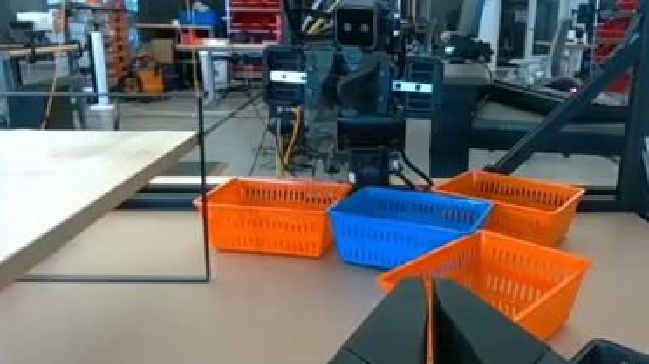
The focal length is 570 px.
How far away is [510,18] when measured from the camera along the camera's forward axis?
3.27 meters

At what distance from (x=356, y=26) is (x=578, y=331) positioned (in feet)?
1.12

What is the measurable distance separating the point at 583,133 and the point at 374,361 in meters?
0.80

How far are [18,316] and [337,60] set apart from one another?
1.186 feet

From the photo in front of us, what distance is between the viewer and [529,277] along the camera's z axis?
490 millimetres

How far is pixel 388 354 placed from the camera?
0.233 feet

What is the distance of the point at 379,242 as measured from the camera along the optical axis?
562 millimetres

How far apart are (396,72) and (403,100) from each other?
3.0 cm

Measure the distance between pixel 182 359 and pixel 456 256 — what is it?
0.25 metres

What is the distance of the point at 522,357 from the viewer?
68 mm

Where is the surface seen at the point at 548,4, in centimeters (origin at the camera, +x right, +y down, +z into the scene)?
(132.3, -104.9, 324.5)

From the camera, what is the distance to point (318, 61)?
22.32 inches

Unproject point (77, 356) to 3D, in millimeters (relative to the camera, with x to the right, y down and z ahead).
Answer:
(-182, 130, 433)

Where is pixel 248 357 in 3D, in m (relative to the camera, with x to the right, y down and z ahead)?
(-0.055, 0.130, 0.420)

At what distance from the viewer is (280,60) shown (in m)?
0.59

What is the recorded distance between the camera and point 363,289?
1.712 feet

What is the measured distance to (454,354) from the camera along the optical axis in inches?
3.18
